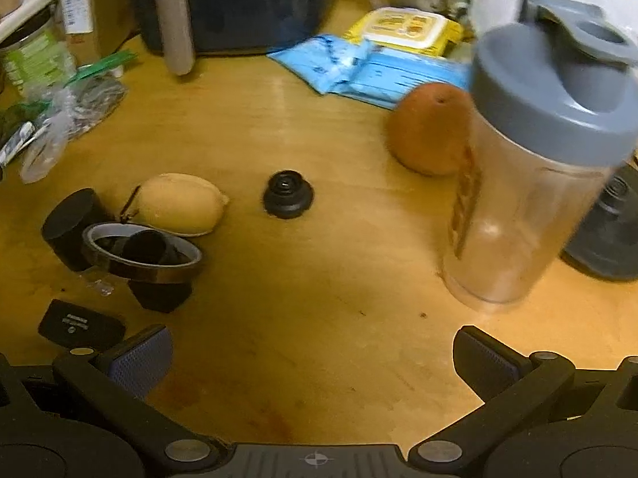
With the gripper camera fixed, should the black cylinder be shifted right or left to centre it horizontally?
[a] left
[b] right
[b]
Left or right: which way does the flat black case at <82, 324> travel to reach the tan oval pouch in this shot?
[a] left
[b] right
[b]
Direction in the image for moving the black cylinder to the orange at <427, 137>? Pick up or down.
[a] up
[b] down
[a]
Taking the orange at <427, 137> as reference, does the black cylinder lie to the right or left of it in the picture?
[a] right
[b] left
[b]
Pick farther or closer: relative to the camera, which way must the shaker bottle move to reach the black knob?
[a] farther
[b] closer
[a]
